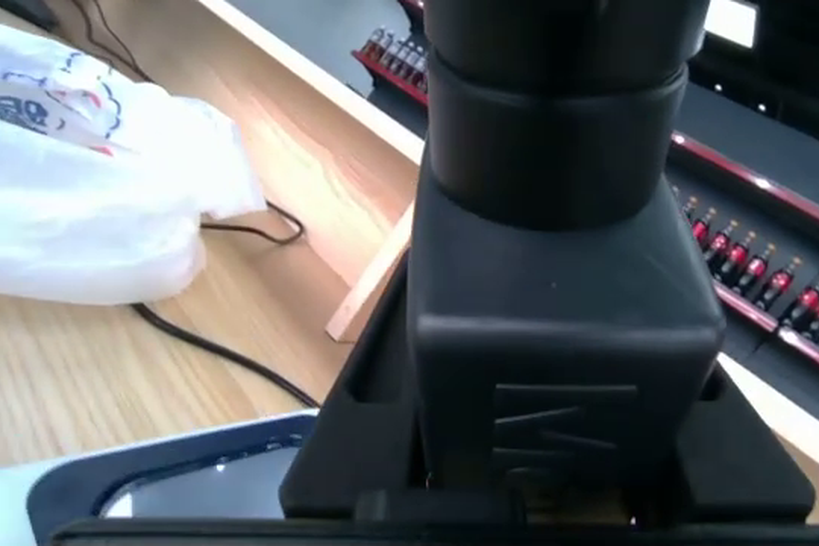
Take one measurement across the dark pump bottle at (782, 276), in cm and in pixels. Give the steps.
Actual size ≈ 20.5 cm
Edges: (760, 308), (796, 257)
Size in the image = sqrt((796 - 760)^2 + (308 - 257)^2) = 62 px
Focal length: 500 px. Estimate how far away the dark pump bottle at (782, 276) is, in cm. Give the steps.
Distance = focal length * actual size / size in the image = 500 * 20.5 / 62 = 165.3 cm
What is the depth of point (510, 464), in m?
0.072
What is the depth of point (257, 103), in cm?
63.6
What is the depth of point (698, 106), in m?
1.892
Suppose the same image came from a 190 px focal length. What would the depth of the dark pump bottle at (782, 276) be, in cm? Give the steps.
Distance = focal length * actual size / size in the image = 190 * 20.5 / 62 = 62.8 cm
